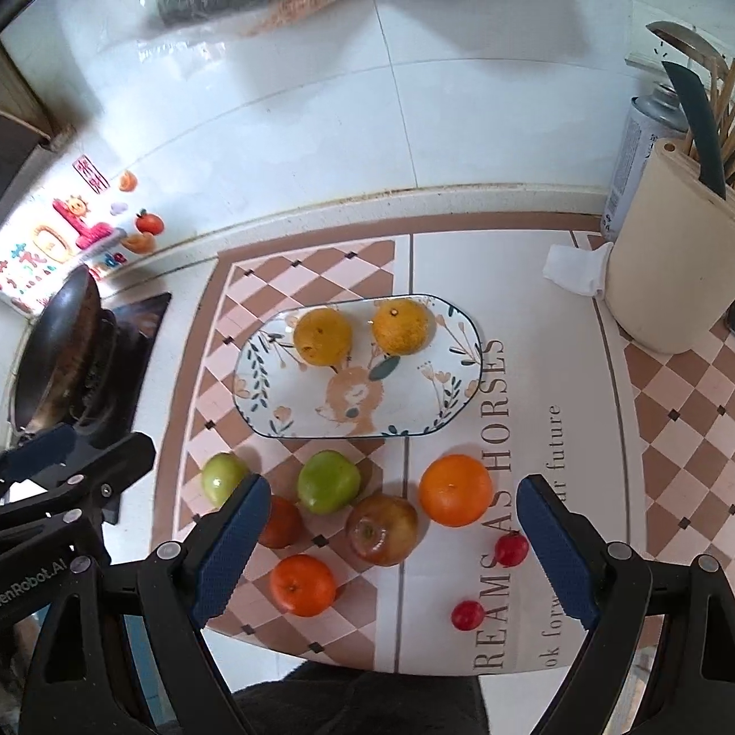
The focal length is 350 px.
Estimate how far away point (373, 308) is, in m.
0.385
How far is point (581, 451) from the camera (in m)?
0.305
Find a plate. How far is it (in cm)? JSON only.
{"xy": [374, 395], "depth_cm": 36.1}
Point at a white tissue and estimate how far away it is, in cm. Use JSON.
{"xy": [579, 270], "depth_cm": 36.9}
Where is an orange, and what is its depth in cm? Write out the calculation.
Location: (456, 485)
Edge pixels: (422, 507), (488, 474)
Size in pixels = √((488 − 422)² + (507 − 474)²) = 74 px
Real size ≈ 6.2 cm
Depth = focal length × real size ÷ size in pixels = 350 × 6.2 ÷ 74 = 29.3 cm
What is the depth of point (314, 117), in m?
0.316
